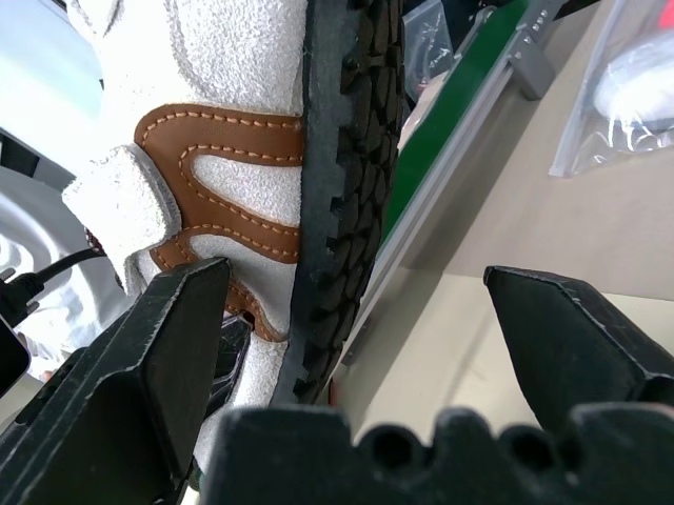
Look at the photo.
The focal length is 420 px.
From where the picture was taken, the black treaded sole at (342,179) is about 8.7 cm away.
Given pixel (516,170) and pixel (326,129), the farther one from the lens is pixel (516,170).
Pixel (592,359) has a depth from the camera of 6.7 cm.
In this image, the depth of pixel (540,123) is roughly 41.1 cm.
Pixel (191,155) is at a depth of 9.4 cm.
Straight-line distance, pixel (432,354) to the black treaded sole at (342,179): 28.7 cm.
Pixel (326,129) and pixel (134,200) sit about 5.1 cm from each other.
